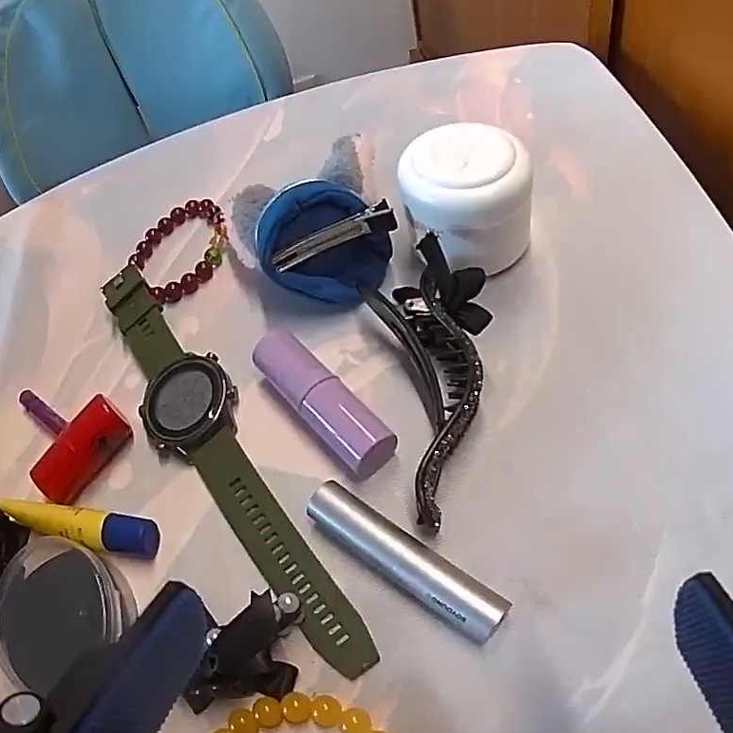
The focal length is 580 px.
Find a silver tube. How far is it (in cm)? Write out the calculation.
Pixel: (406, 561)
Edge pixels: (310, 496), (499, 628)
Span in the image = sqrt((499 - 310)**2 + (628 - 496)**2) = 231 px
True span ~ 8.6 cm
Depth = focal length * true span / span in the image = 580 * 8.6 / 231 = 21.6 cm
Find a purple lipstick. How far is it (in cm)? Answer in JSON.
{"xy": [326, 404], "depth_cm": 22.9}
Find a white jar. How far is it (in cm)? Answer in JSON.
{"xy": [468, 196], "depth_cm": 22.4}
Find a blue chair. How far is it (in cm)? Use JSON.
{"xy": [126, 44], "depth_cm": 56.4}
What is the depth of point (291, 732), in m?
0.194
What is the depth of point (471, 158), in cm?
23.0
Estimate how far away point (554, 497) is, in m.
0.227
